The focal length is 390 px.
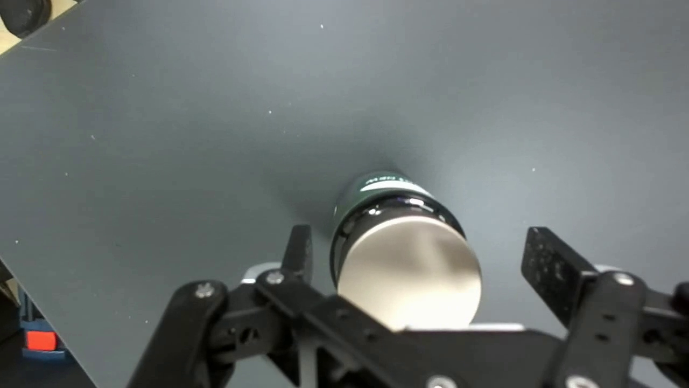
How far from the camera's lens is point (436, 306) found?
141mm

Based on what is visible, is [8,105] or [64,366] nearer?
[8,105]

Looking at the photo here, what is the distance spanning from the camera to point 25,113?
0.823 feet

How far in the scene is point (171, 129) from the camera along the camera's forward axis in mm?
252

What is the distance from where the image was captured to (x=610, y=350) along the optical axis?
0.262 ft

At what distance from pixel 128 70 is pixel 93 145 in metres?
0.05

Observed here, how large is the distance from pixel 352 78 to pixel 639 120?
18.5 cm

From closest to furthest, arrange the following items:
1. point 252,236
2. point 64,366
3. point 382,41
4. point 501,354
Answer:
point 501,354 < point 382,41 < point 252,236 < point 64,366

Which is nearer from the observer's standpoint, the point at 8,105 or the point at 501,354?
the point at 501,354

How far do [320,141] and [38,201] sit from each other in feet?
0.63

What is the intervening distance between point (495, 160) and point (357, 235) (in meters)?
0.15

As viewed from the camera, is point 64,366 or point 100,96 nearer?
point 100,96

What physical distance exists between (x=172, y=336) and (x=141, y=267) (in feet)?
0.68

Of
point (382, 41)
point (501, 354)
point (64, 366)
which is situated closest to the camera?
point (501, 354)

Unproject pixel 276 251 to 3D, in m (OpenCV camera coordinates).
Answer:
(-0.047, 0.037, 0.267)

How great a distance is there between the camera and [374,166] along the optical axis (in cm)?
25.6

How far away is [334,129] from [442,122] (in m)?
0.07

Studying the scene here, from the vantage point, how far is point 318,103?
24.9 cm

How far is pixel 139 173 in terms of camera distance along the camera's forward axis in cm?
25.7

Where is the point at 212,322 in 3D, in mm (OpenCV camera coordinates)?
(-33, 31, 96)

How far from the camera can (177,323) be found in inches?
3.70

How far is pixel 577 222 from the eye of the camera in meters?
0.26

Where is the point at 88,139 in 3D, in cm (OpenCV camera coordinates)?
(-16.6, -3.6, 25.4)
